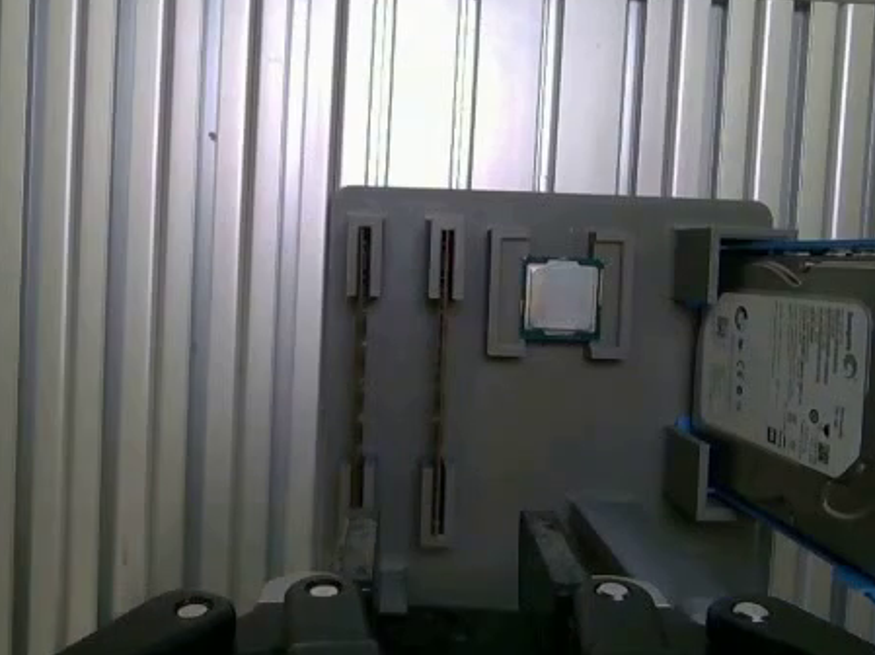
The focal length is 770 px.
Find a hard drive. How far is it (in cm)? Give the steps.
Location: (842, 422)
Edge pixels: (831, 557), (856, 254)
Span in pixels = √((856 - 831)² + (557 - 254)²) = 304 px
Physical span ≈ 10.0 cm
Distance from the camera = focal length · physical span / span in pixels = 770 · 10.0 / 304 = 25.3 cm
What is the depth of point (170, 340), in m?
0.359
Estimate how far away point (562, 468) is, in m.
0.359
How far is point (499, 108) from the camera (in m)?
0.359
